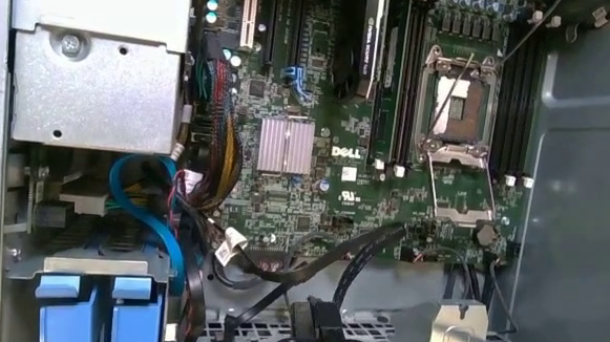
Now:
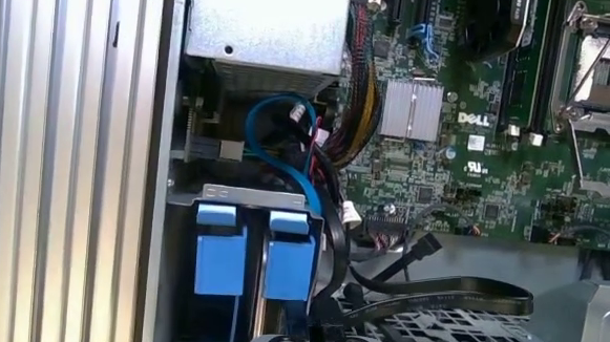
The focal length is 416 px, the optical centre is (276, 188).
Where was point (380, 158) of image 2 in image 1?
[259, 192]
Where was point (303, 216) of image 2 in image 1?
[148, 280]
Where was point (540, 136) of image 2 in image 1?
[402, 168]
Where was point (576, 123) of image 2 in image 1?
[435, 154]
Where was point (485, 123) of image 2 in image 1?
[357, 155]
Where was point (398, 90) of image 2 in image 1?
[272, 128]
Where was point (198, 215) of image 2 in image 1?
[38, 289]
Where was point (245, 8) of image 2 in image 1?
[72, 94]
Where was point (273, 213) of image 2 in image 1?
[118, 279]
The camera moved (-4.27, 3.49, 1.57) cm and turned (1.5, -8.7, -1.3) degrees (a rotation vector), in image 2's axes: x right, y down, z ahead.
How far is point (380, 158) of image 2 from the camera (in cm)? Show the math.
Same point in image 1: (259, 192)
Lens distortion: small
Without the rotation = (259, 192) rotated by (-1.5, 8.7, 1.3) degrees = (322, 203)
Parallax in x = 322 - 380 = -58 px
Pixels from centre = 322 - 276 = 46 px
Depth = (focal length * move right - pixels from centre * move ahead) / parallax = (416 * (-4.27) - 46 * 1.57) / (-58) = (-1776.32 - 72.22) / (-58) = -1848.54 / (-58) = 31.9 cm
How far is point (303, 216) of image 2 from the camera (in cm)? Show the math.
Same point in image 1: (148, 280)
Lens distortion: small
Without the rotation = (148, 280) rotated by (-1.5, 8.7, 1.3) degrees = (212, 286)
Parallax in x = 212 - 303 = -91 px
Pixels from centre = 212 - 276 = -64 px
Depth = (focal length * move right - pixels from centre * move ahead) / parallax = (416 * (-4.27) - (-64) * 1.57) / (-91) = (-1776.32 - (-100.48)) / (-91) = -1675.84 / (-91) = 18.4 cm
